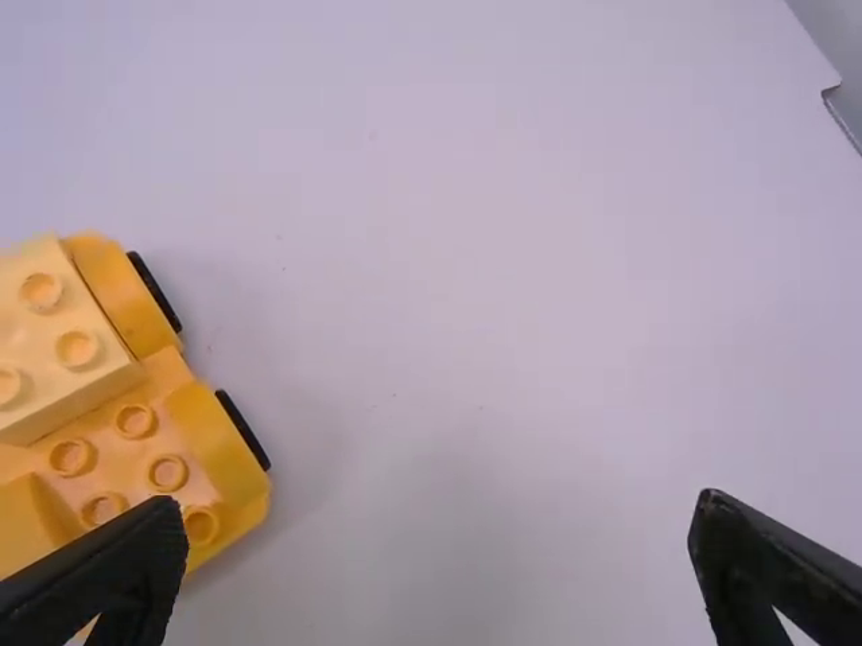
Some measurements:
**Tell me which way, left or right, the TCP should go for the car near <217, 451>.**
left

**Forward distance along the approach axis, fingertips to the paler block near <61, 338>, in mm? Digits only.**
34

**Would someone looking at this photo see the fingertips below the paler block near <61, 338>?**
yes

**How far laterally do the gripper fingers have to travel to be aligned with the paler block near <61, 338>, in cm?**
left: 8.4

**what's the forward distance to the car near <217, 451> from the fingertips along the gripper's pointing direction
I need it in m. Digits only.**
0.032

